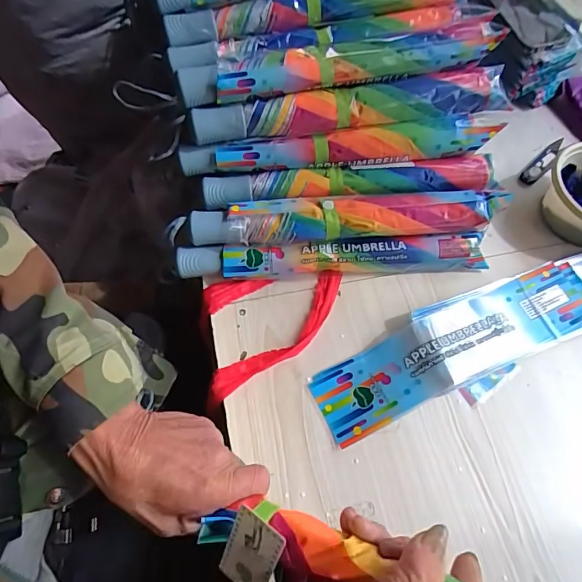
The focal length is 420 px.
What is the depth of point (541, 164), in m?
0.603
